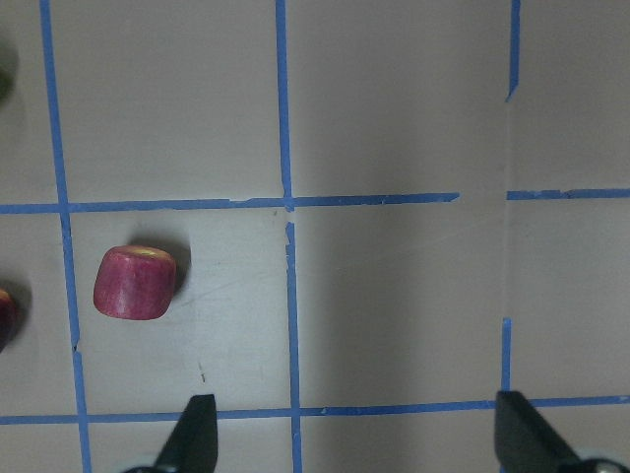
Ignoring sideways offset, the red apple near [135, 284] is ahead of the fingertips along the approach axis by 28 cm.
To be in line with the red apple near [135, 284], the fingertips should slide 19 cm to the left.
